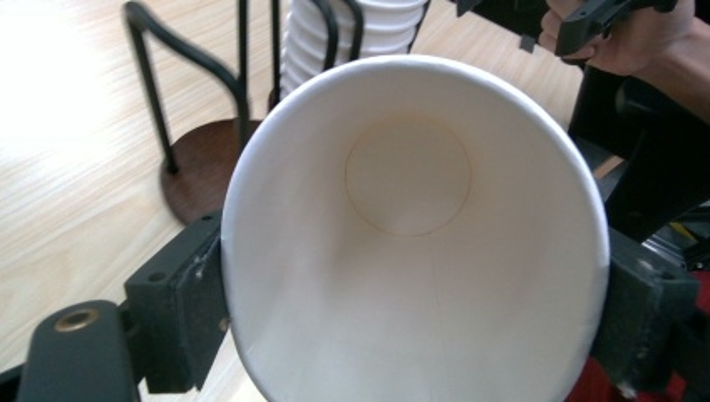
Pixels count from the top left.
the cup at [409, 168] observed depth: 125 mm
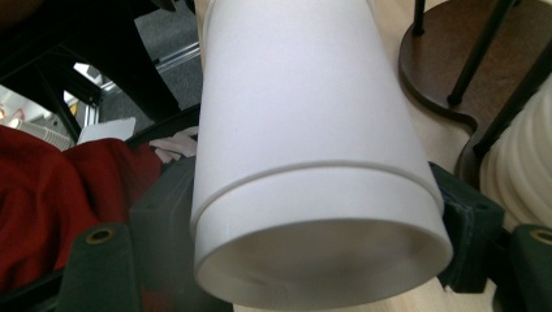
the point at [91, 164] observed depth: 294 mm
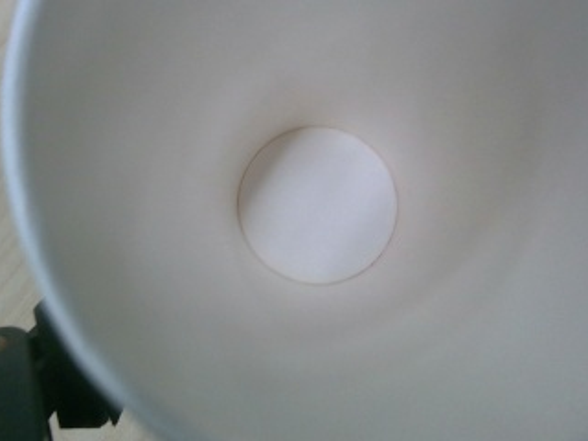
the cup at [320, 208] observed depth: 147 mm
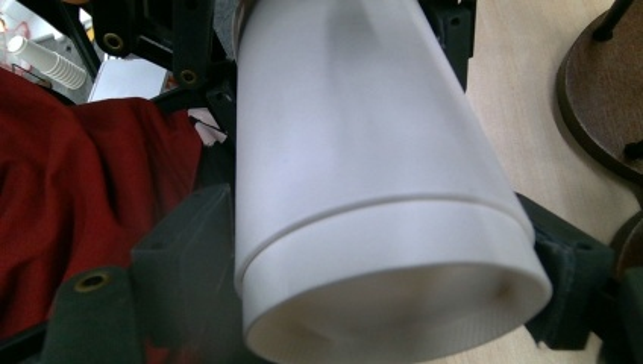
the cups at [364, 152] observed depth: 54 mm
